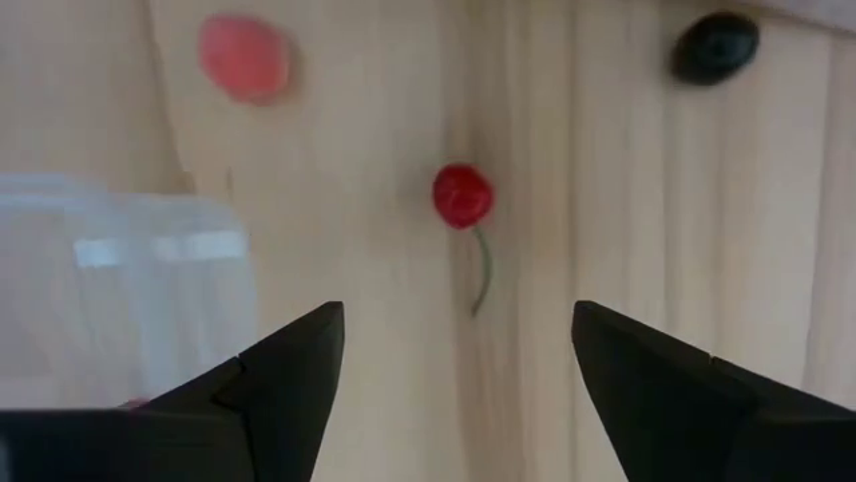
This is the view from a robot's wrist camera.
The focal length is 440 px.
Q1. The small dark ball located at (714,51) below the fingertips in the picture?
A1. No.

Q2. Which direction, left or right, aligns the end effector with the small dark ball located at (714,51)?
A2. Right.

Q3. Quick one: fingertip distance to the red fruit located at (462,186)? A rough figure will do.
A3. Around 7 cm.

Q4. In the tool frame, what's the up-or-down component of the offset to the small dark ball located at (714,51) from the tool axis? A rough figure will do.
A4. Up 7 cm.

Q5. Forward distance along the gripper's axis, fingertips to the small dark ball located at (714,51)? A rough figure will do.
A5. Around 6 cm.

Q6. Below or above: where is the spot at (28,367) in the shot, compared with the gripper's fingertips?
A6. Below.

